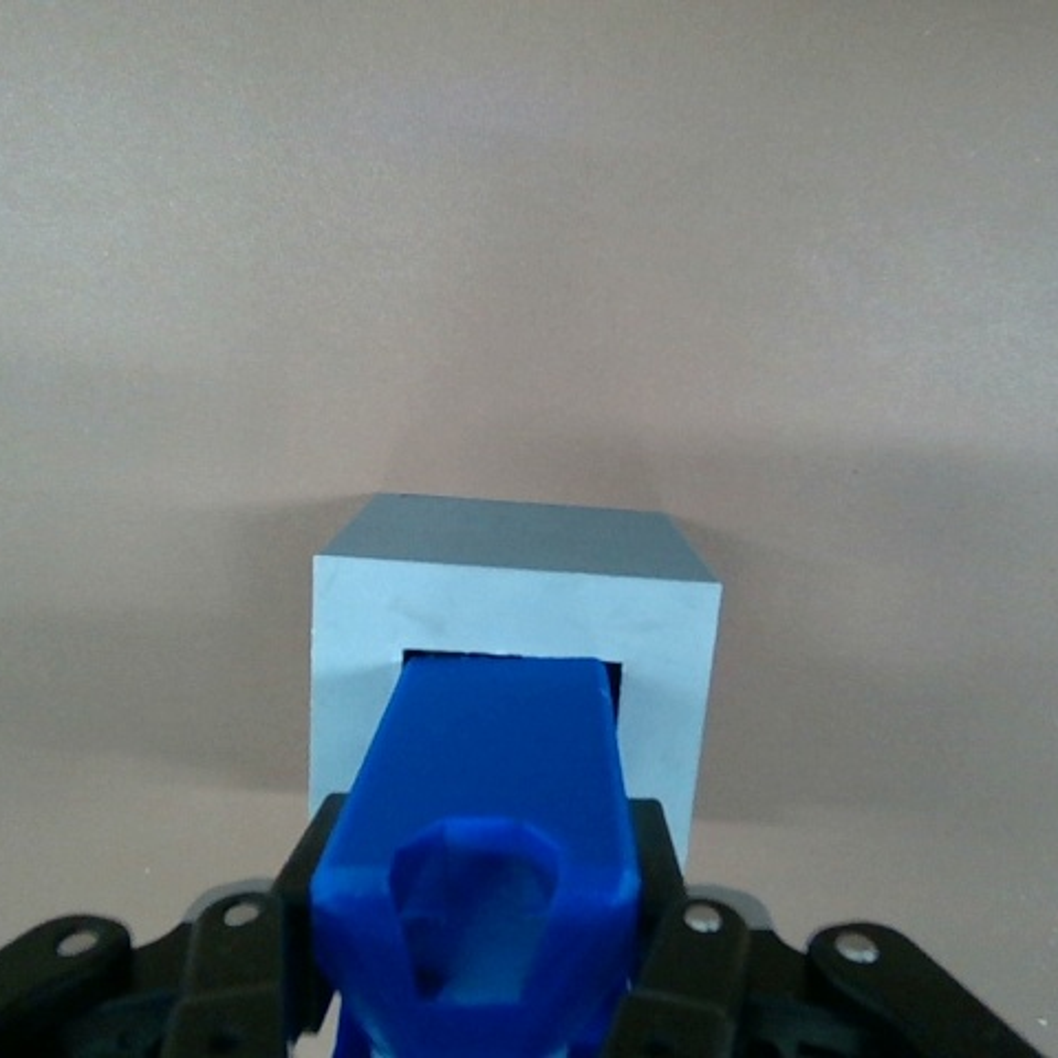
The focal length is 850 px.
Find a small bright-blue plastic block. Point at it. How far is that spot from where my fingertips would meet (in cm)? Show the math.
Where the fingertips would meet: at (505, 822), depth ≈ 15.5 cm
Small bright-blue plastic block: at (472, 891), depth ≈ 13.0 cm
Forward = object depth − fingertip depth = 13.0 − 15.5 = -2.5 cm
Right of the fingertips ≈ -0.3 cm
Down from the fingertips ≈ 0.2 cm
Straight-line distance = √(forward² + right² + down²) = √((-2.5)² + (-0.3)² + 0.2²) = 2.5 cm
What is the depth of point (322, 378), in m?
0.252
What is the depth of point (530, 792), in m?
0.139
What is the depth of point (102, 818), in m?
0.280
